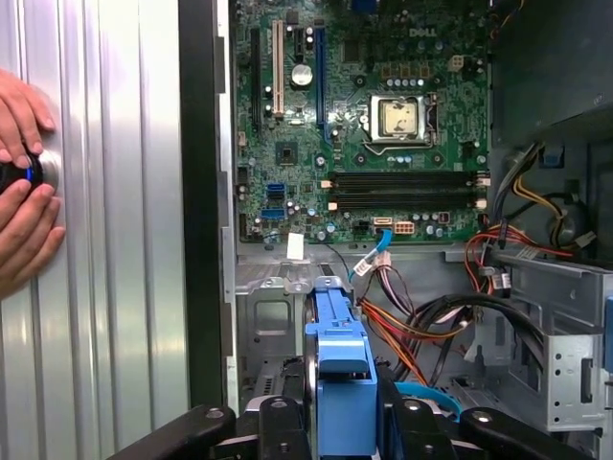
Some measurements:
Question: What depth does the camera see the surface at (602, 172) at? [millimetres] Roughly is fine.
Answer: 359 mm

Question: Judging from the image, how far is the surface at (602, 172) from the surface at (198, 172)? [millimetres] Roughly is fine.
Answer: 376 mm

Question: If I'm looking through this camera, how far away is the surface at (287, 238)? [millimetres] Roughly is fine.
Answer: 365 mm

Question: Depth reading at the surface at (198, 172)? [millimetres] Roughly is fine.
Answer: 210 mm

